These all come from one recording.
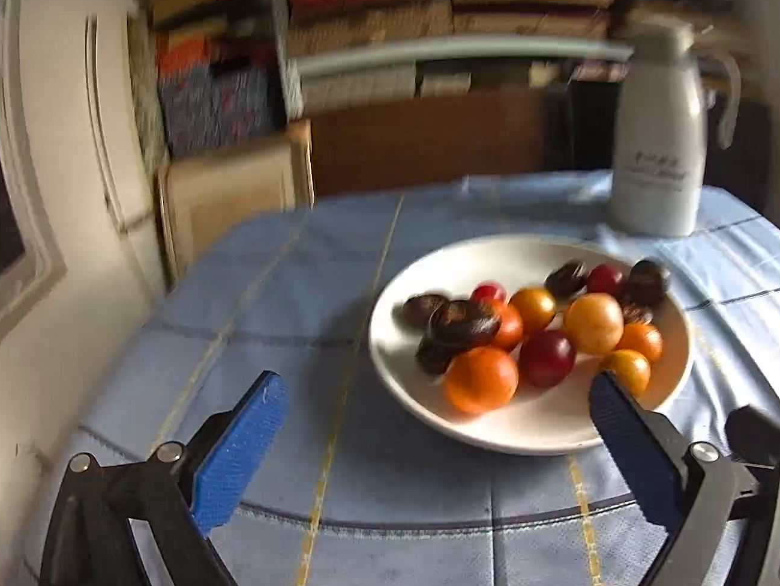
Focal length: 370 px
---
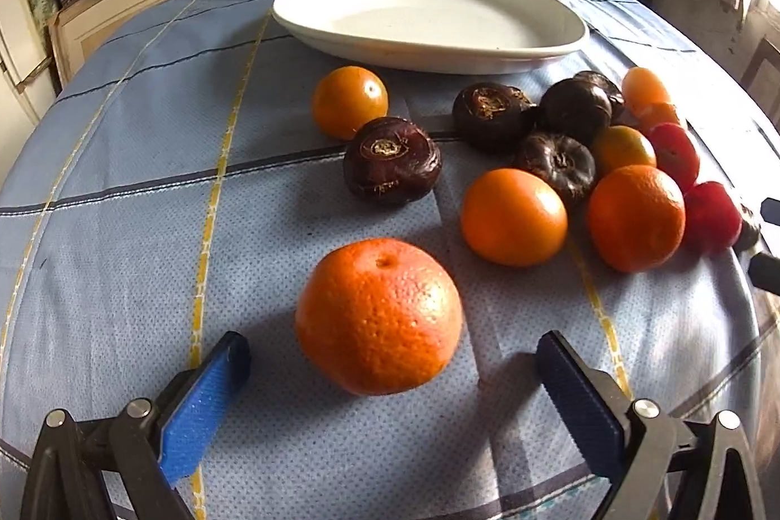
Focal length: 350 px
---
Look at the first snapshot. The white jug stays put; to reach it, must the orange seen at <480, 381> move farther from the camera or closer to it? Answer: Farther
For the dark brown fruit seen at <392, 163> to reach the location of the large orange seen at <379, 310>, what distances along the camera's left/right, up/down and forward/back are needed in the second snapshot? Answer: Left: 3mm, down: 46mm, back: 53mm
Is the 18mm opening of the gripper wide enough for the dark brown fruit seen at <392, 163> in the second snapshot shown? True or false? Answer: False
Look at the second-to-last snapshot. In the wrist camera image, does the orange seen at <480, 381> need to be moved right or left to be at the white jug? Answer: Right
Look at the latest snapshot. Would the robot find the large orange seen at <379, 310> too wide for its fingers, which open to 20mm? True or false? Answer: True
